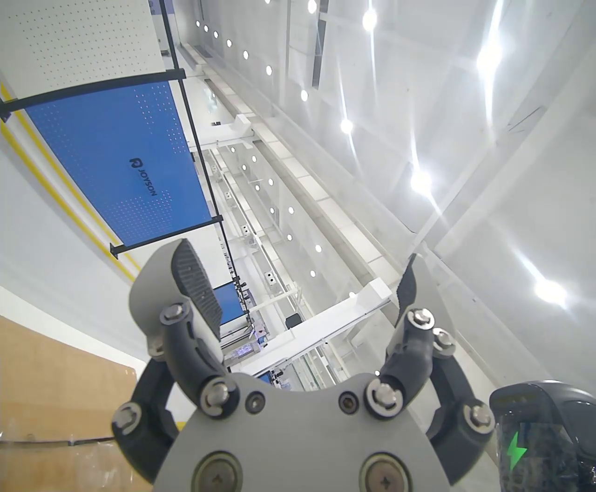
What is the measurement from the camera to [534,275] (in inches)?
153.01

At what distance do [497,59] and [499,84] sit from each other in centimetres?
38.0

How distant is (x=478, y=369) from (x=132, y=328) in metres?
7.549

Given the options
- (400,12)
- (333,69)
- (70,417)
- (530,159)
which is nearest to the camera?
(70,417)

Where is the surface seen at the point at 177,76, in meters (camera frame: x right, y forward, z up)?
(-0.923, 1.529, 1.221)

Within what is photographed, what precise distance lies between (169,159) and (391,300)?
255.46 inches

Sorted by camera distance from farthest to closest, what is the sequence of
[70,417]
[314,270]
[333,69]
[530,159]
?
1. [314,270]
2. [333,69]
3. [530,159]
4. [70,417]

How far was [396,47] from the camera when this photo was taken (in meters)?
4.390

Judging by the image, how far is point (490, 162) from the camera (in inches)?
155.00

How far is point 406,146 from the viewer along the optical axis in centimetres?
523.7

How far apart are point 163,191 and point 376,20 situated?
5686mm

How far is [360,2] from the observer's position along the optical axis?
4.515m

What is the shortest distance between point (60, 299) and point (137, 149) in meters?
1.198

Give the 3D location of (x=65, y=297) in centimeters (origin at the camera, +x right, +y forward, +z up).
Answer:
(-159.0, 138.0, -34.1)

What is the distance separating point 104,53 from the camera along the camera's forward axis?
4.171 ft

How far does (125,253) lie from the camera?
2.270 meters

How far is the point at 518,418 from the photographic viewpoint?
337 millimetres

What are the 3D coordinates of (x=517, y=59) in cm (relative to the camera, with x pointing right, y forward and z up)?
(319.3, 291.3, 279.7)

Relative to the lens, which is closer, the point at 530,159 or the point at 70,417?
the point at 70,417

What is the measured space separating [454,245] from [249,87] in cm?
978.1

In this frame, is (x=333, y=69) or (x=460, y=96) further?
(x=333, y=69)

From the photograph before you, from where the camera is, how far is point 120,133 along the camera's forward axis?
5.212 feet

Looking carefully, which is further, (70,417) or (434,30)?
(434,30)
